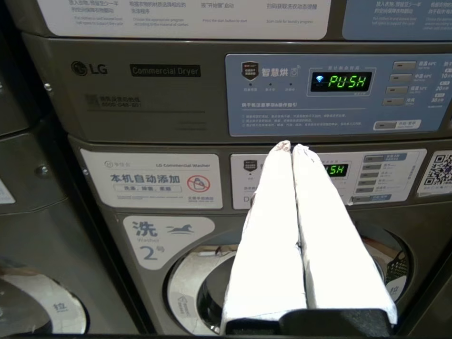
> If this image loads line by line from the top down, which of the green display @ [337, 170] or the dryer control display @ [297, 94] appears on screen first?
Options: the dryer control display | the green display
the dryer control display
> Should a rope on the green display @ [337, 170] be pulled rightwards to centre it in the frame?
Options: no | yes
no
